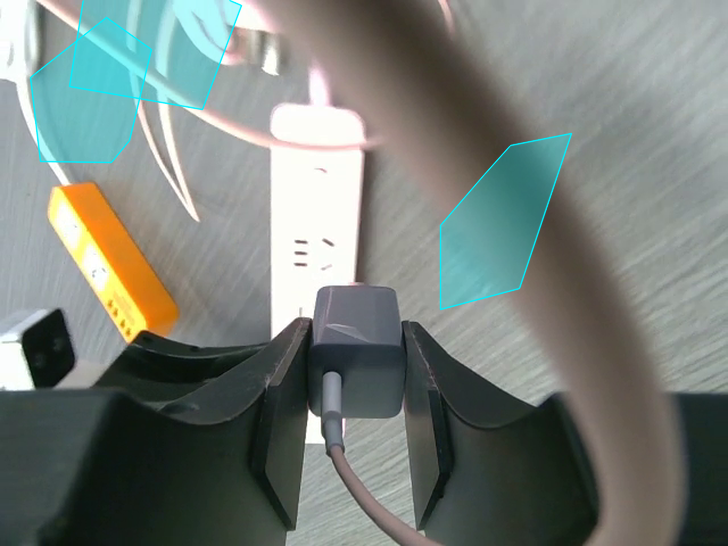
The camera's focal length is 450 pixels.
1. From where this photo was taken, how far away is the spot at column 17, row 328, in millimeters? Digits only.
239
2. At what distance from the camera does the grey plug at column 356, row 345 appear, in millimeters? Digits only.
124
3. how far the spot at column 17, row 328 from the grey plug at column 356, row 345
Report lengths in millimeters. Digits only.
219
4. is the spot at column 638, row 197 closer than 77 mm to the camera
No.
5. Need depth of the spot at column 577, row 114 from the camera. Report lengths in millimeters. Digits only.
183
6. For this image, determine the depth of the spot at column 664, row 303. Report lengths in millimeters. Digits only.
182
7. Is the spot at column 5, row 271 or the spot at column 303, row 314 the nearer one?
spot at column 303, row 314
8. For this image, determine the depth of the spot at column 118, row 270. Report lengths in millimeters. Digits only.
375
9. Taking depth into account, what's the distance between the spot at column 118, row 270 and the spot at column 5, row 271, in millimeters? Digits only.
375
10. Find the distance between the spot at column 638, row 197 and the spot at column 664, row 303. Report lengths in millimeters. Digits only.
45
